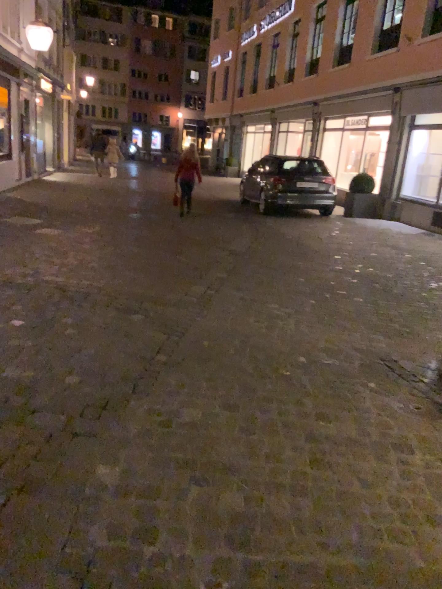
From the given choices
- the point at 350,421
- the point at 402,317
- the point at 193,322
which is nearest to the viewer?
the point at 350,421

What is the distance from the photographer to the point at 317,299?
188 inches

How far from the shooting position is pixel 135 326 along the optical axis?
377 cm

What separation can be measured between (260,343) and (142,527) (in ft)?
6.38

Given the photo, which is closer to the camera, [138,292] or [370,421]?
[370,421]

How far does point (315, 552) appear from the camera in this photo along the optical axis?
174cm

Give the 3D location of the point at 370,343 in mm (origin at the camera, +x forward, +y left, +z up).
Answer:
(3727, -1143, -416)

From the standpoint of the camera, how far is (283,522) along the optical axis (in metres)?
1.86

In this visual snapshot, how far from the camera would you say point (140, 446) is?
7.58 ft

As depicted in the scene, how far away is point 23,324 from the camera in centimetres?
356

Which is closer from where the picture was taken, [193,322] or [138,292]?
[193,322]

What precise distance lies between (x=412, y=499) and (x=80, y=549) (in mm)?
1316

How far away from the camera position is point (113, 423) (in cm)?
248

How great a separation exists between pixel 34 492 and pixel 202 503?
67cm

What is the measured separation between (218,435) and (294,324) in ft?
5.82

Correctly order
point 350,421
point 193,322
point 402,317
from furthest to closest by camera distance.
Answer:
point 402,317 → point 193,322 → point 350,421

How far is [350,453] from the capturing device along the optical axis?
2311 mm

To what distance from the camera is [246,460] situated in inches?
87.9

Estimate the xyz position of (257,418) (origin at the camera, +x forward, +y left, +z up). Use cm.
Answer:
(258, -20, -69)

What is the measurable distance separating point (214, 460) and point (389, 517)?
30.0 inches

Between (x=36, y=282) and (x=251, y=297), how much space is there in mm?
2028

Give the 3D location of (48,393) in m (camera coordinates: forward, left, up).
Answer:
(2.69, 0.94, -0.58)
